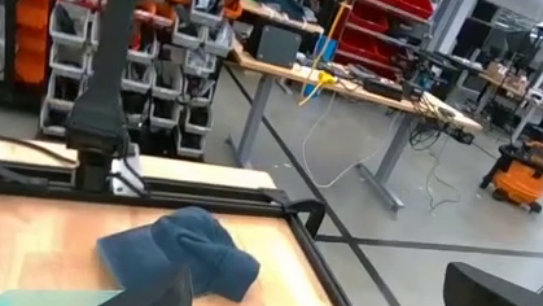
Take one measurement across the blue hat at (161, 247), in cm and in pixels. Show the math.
Real span ≈ 22.0 cm
Edges: (99, 240), (255, 259)
Span in the image = √((255 - 99)² + (259 - 240)²) = 157 px
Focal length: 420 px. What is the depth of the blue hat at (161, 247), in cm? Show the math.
Distance = focal length × real span / span in the image = 420 × 22.0 / 157 = 58.9 cm
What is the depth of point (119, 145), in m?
0.660
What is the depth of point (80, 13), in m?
2.008
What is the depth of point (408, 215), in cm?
308.5
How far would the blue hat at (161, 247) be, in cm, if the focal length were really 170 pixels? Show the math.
Distance = focal length × real span / span in the image = 170 × 22.0 / 157 = 23.8 cm
